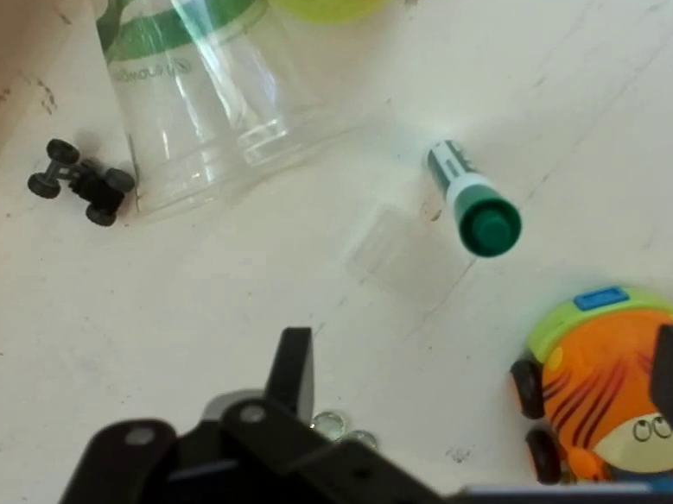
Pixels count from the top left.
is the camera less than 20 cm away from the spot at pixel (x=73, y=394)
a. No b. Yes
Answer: a
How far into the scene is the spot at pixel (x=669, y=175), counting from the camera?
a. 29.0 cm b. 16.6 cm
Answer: a
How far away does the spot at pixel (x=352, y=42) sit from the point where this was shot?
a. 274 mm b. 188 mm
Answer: a
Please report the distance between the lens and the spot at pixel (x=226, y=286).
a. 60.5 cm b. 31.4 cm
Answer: b
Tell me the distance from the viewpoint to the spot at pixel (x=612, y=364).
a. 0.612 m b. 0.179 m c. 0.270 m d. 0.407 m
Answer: c
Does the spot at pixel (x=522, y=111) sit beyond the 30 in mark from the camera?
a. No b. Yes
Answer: a
